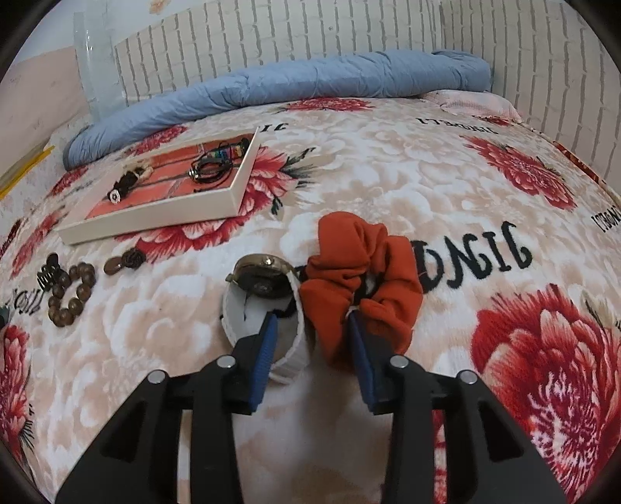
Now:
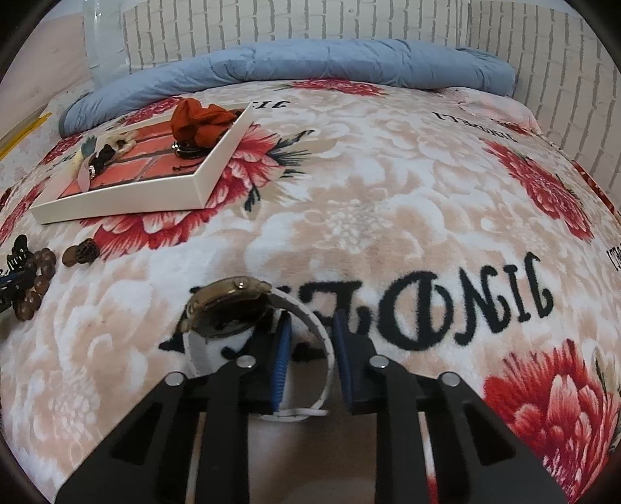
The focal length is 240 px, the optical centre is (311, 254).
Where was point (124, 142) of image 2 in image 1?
[142, 169]
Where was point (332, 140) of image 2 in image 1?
[332, 154]
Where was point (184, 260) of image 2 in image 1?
[229, 254]
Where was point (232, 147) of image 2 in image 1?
[250, 167]
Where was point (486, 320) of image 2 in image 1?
[471, 270]
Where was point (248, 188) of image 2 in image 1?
[271, 198]
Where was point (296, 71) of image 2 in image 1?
[289, 93]
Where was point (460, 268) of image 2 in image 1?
[445, 237]
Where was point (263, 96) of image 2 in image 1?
[264, 120]
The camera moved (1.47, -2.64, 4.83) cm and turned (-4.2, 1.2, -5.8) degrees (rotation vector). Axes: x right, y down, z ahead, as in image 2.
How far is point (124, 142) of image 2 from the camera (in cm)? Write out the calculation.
Same point in image 1: (142, 169)
Lens distortion: too large to triangulate
Depth by eye: about 29.1 cm
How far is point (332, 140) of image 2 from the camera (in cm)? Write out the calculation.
Same point in image 1: (332, 154)
Lens distortion: too large to triangulate
Depth by eye: about 27.0 cm
